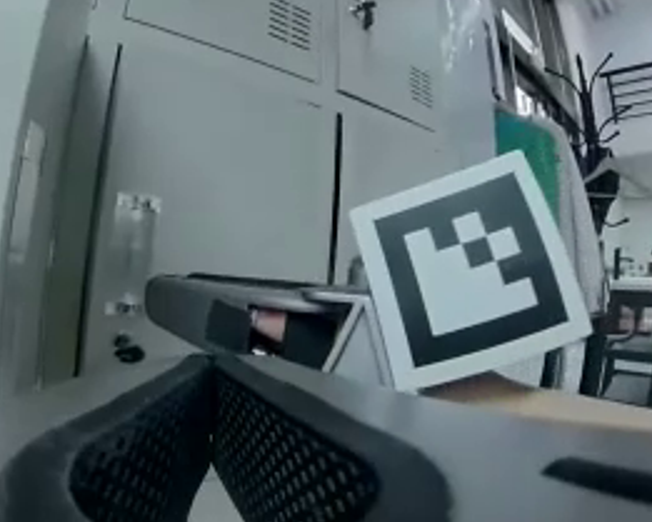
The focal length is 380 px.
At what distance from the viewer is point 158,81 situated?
309mm

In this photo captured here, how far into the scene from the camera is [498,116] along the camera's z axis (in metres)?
1.352

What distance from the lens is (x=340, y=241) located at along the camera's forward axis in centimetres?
49.5

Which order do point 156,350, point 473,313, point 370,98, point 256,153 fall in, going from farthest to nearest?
point 370,98, point 256,153, point 156,350, point 473,313

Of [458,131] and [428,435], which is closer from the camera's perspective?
[428,435]

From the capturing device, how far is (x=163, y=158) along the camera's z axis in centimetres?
32.3

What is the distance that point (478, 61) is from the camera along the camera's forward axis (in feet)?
3.231

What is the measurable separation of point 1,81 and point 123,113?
10.65 inches

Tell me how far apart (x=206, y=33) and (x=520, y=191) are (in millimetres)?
357

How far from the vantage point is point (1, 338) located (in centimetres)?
8.5

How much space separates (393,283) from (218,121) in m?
0.302

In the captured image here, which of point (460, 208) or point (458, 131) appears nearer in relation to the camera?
point (460, 208)

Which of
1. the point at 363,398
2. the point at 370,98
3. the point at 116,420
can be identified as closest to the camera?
the point at 116,420

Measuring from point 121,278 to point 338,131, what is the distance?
32.9cm

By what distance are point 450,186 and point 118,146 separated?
0.286 m

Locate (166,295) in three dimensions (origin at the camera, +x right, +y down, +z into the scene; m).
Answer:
(-0.082, 0.021, 0.188)

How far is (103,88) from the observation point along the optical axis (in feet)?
0.898

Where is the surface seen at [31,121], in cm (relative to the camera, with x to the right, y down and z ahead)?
(-7.6, -3.4, 7.3)

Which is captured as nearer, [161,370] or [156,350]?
[161,370]

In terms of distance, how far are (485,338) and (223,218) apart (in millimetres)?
302

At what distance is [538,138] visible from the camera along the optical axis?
1.294 m

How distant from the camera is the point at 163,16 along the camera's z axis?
30.3cm

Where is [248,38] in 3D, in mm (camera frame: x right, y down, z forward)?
(-78, -253, 377)
